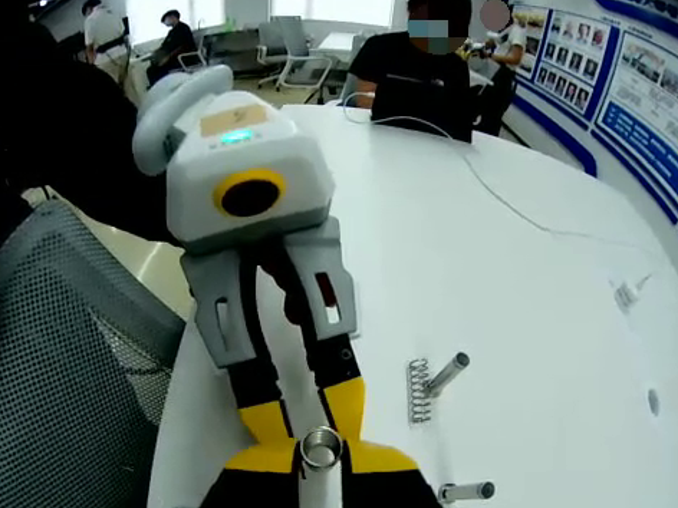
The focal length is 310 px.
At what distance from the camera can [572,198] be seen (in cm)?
52.9

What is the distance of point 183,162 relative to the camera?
9.2cm

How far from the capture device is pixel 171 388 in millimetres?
200

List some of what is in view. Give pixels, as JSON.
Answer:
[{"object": "spring end-on", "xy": [319, 445]}]

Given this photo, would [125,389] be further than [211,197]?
Yes

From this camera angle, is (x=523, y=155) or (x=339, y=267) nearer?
(x=339, y=267)

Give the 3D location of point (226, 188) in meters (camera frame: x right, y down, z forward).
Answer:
(-0.040, -0.024, 0.102)

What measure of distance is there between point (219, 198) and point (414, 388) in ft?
0.664

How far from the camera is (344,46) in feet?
5.668

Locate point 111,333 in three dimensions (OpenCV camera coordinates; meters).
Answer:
(-0.178, 0.056, 0.181)

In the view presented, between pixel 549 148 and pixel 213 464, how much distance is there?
11.630 ft

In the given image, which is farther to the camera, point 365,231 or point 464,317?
point 365,231

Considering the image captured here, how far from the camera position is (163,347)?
8.93 inches

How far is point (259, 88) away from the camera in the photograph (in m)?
3.286

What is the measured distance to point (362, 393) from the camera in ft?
0.437

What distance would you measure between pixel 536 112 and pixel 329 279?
3752mm

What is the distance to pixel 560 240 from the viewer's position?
0.402 meters

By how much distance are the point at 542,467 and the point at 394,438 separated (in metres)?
0.149
